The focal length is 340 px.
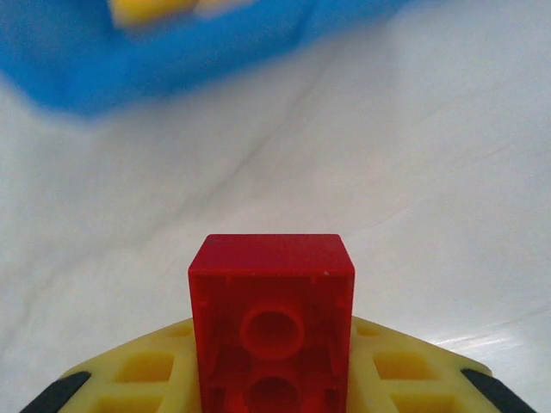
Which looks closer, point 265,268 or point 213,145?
point 265,268

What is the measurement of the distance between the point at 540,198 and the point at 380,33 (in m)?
0.12

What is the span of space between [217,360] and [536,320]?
0.631ft

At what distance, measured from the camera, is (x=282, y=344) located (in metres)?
0.06

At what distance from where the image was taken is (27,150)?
189 mm

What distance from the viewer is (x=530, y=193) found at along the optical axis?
17.4cm

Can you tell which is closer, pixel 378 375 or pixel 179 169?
pixel 378 375

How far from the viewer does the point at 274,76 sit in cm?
17.8

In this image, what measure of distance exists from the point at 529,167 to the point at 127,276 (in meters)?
0.22

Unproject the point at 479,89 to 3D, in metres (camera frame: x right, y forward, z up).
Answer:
(0.108, 0.172, 0.061)

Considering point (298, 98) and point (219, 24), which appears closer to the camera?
point (219, 24)

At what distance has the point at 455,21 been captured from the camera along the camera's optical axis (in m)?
0.17

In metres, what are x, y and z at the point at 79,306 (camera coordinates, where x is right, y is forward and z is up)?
(-0.111, 0.194, -0.057)

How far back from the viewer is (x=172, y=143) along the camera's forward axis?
18.4cm

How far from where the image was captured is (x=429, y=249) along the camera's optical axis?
0.590 feet

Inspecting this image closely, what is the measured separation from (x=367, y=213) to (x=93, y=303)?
0.534 feet

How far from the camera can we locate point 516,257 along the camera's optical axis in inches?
6.98
